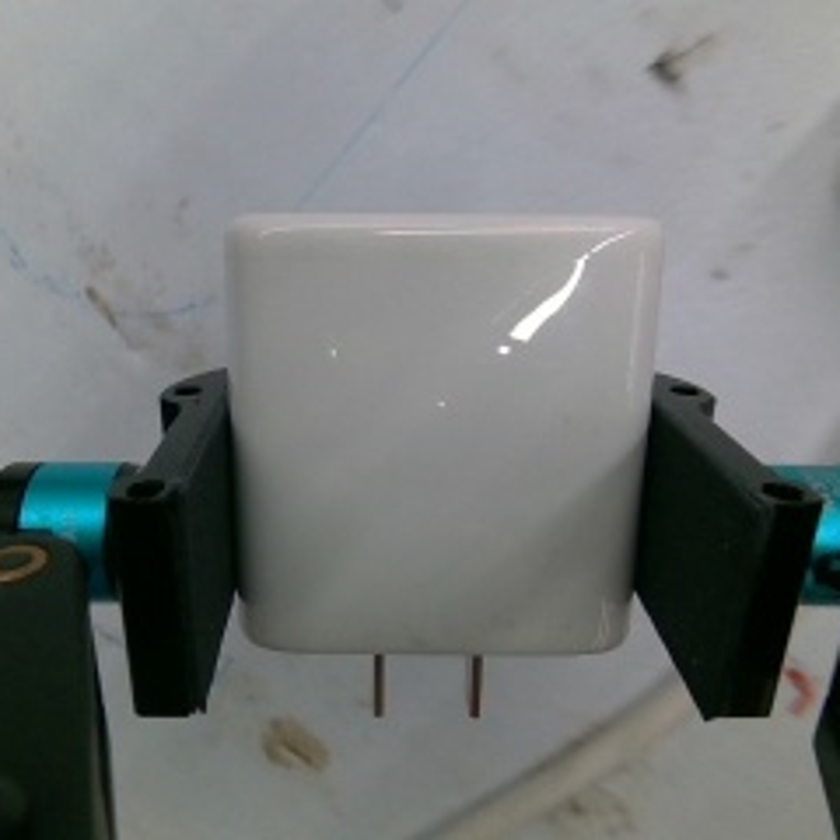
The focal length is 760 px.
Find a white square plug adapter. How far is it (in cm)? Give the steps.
Pixel: (446, 334)
Endpoints: (444, 218), (444, 652)
Size in the image = 652 - 218 = 434 px
Real size ≈ 5.2 cm
Depth = focal length * real size / size in the image = 760 * 5.2 / 434 = 9.1 cm
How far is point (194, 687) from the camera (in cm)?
7.8
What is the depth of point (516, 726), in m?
0.169
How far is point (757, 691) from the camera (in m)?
0.075
